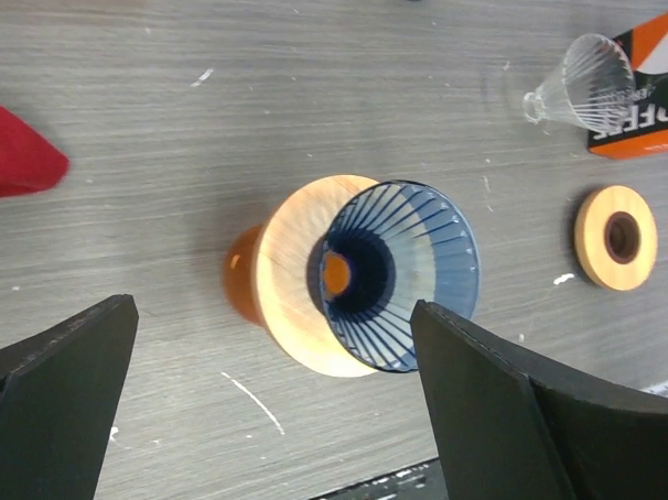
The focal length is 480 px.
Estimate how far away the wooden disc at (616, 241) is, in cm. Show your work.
Actual span ≈ 11.7 cm
Edges: (616, 186), (616, 289)
Span in the image = 289 - 186 = 103 px
Depth = focal length · actual span / span in the image = 480 · 11.7 / 103 = 54.5 cm
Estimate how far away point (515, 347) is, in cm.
10.1
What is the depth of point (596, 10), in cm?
57.6
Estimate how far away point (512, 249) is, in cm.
51.2
